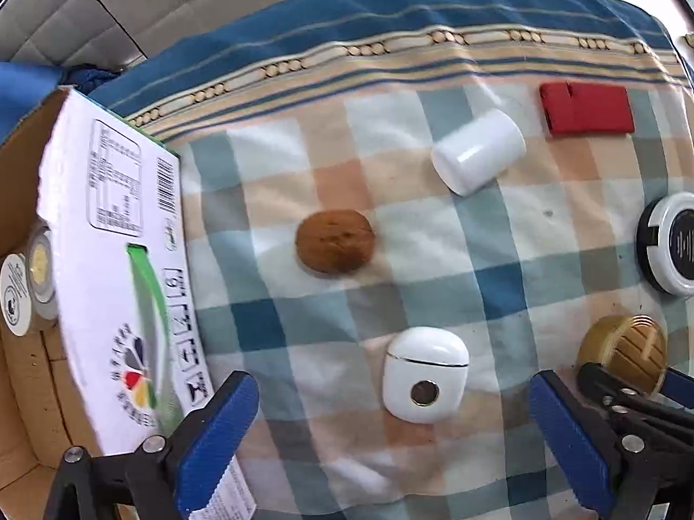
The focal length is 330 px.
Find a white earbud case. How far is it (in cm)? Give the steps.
Location: (425, 375)
Opposite edges: (383, 369), (466, 381)
Span in the image = sqrt((466 - 383)^2 + (381 - 369)^2) = 84 px
Actual span ≈ 4.6 cm
Depth = focal length * actual span / span in the image = 330 * 4.6 / 84 = 18.1 cm
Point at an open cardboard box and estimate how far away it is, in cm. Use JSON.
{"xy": [113, 255], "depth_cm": 10.6}
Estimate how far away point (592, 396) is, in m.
0.155
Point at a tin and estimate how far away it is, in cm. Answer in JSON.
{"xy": [623, 352], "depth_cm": 15.9}
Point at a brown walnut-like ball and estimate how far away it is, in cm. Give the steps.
Location: (335, 241)
Opposite edges: (294, 243), (376, 243)
Span in the image = 376 - 294 = 82 px
Actual span ≈ 4.2 cm
Depth = focal length * actual span / span in the image = 330 * 4.2 / 82 = 16.9 cm
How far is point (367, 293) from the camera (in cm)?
18.1
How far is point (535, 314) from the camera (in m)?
0.183
